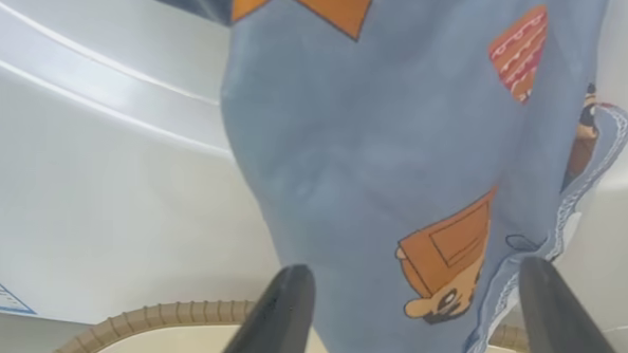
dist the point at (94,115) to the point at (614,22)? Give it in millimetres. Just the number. 183
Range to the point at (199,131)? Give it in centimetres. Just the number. 21.2
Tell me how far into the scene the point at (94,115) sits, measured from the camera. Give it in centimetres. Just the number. 20.8
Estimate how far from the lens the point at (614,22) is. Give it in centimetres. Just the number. 14.9
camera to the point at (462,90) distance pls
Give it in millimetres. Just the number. 124
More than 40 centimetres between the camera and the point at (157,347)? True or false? False
